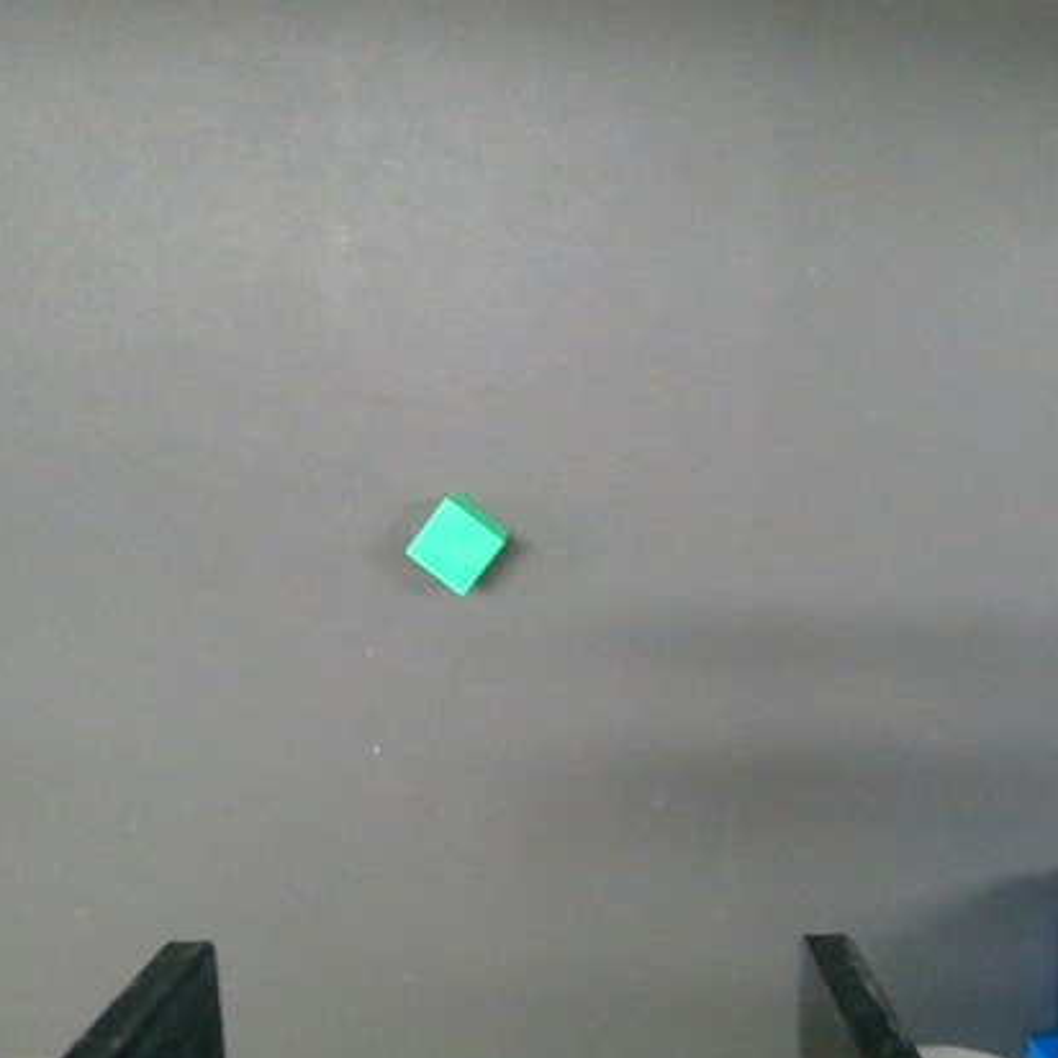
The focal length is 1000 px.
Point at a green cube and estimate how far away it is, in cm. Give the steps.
Pixel: (455, 545)
Endpoints: (435, 574), (481, 512)
Size in pixels = √((481 - 435)² + (574 - 512)²) = 77 px
Actual size ≈ 3.9 cm
Distance from the camera = focal length · actual size / size in pixels = 1000 · 3.9 / 77 = 50.6 cm
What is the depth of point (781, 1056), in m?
0.589
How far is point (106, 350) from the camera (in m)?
0.502
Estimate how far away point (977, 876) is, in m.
0.561
